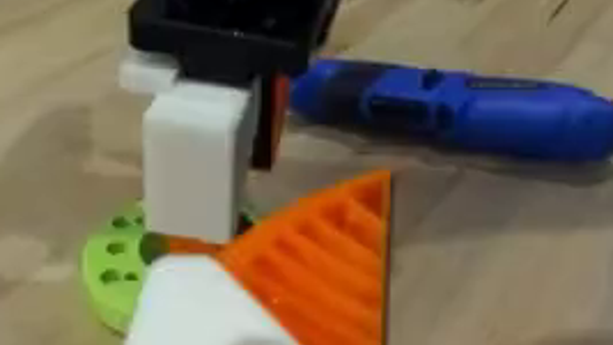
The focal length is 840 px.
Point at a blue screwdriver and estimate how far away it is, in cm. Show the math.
Position in the image: (467, 111)
Endpoints: (473, 150), (481, 77)
Size in pixels = sqrt((481 - 473)^2 + (150 - 77)^2) = 73 px
Physical size ≈ 4.3 cm
Depth = focal length * physical size / size in pixels = 840 * 4.3 / 73 = 49.5 cm
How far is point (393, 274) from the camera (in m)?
0.41
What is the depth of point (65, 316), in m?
0.38
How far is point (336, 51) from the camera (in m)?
0.60
